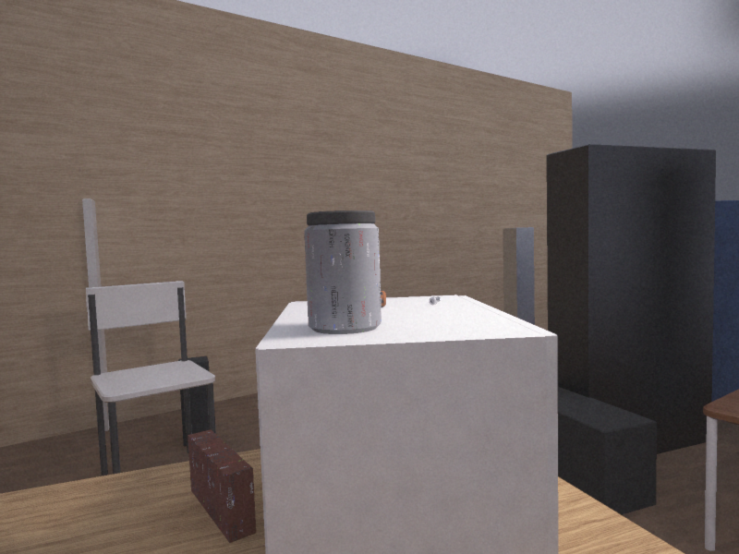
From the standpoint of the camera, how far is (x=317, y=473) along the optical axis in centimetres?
51.4

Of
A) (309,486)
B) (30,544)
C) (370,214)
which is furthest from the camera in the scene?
(30,544)

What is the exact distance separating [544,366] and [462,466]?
0.133m

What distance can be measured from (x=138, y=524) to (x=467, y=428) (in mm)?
491

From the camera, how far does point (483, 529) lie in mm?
530

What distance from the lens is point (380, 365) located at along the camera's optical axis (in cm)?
51.0

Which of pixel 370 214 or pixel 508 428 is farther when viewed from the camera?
pixel 370 214

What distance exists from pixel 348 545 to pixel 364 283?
0.890ft

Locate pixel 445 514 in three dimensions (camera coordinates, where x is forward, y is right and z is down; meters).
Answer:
(0.526, 0.079, 0.245)

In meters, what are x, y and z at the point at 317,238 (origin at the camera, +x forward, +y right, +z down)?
(0.565, -0.058, -0.042)

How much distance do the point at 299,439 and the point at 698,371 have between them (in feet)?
8.174

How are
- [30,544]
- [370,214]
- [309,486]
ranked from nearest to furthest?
[309,486] < [370,214] < [30,544]

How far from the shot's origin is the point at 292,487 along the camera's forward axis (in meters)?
0.513

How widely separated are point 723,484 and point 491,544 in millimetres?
2056

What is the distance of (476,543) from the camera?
0.531 metres

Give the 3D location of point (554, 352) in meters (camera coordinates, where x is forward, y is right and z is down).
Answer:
(0.530, 0.192, 0.078)

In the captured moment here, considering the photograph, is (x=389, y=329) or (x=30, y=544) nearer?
(x=389, y=329)

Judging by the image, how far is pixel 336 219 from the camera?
0.559 meters

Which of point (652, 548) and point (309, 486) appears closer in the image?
point (309, 486)

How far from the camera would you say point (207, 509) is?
723 mm

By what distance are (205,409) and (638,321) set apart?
211.7 centimetres

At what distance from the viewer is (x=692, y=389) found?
7.812 ft

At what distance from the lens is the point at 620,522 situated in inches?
26.31
